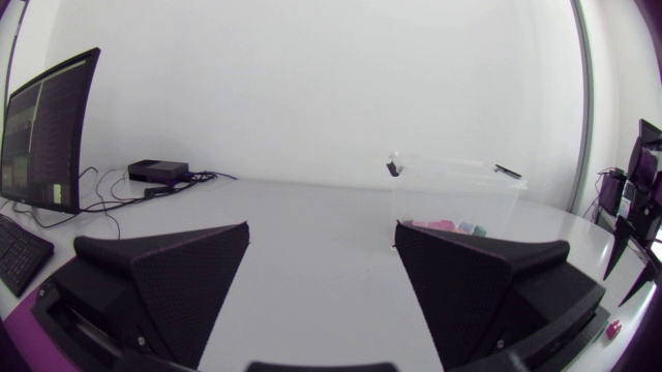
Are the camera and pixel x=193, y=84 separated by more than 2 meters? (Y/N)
N.
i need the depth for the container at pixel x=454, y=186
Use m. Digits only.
0.353
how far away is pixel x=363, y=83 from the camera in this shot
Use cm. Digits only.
73.2
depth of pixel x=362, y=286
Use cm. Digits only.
33.1
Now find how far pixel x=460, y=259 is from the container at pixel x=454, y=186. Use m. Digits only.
0.348
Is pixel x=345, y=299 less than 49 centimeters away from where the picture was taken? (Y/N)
Y.
